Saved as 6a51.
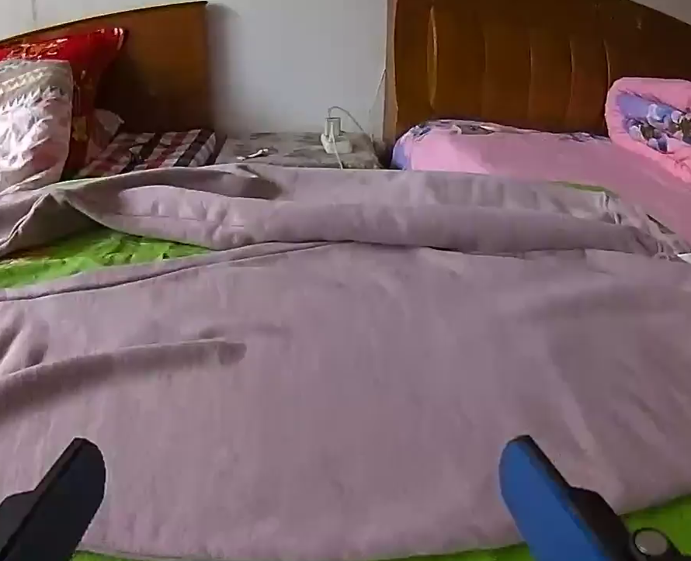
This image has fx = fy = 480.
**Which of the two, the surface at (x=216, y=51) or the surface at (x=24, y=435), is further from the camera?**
Farther: the surface at (x=216, y=51)

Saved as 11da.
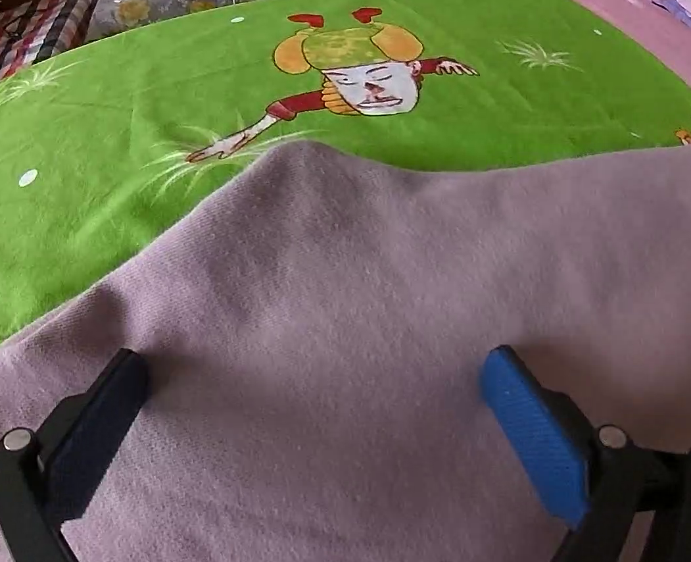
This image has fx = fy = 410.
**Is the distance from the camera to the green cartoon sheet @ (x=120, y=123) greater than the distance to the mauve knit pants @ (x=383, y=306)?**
Yes

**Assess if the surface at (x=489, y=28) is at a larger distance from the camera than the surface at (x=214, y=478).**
Yes

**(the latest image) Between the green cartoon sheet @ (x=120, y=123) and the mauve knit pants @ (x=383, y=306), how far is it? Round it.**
They're about 17 cm apart.

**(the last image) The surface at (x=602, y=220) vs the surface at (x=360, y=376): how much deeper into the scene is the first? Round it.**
3 cm, approximately.

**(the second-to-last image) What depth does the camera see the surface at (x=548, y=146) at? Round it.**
It's 125 cm away.

